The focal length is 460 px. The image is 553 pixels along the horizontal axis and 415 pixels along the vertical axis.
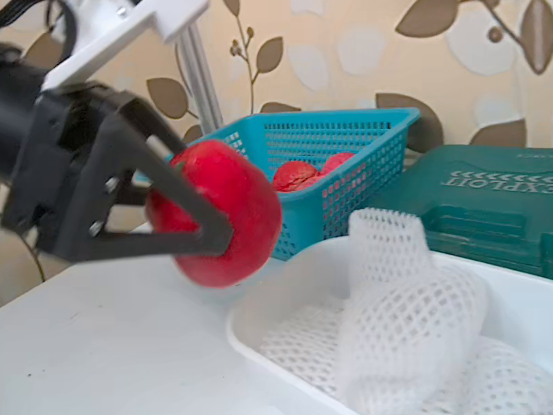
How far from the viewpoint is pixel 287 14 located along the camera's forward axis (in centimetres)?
72.5

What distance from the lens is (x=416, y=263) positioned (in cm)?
37.8

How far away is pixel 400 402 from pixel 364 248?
0.141 m

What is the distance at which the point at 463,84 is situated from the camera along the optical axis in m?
0.591

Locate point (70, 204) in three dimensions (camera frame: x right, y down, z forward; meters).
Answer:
(-0.097, -0.002, 0.212)

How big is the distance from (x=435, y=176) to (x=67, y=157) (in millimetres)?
430

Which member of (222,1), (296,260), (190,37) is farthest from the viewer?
(190,37)

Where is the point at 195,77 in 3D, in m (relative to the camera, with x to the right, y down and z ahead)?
(-0.161, -0.241, 0.909)

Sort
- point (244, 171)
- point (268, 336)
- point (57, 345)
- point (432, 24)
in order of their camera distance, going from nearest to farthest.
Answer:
point (244, 171) < point (268, 336) < point (57, 345) < point (432, 24)

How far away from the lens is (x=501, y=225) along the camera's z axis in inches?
16.98

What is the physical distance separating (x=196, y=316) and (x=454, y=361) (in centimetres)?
29.9

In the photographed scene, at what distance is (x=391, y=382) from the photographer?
0.290 meters

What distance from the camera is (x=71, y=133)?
21.8 cm

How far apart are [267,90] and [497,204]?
0.478m

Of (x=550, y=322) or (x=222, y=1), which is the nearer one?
(x=550, y=322)

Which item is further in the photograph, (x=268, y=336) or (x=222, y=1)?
(x=222, y=1)

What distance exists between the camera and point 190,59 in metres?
0.898

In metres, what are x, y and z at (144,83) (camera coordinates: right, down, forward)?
(-0.248, -0.217, 0.857)

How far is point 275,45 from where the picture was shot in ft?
2.521

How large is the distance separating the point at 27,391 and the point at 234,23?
61.9 centimetres

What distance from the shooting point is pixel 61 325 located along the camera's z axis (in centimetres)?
56.8

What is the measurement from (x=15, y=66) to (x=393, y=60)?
0.512 m

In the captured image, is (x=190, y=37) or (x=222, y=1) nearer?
(x=222, y=1)
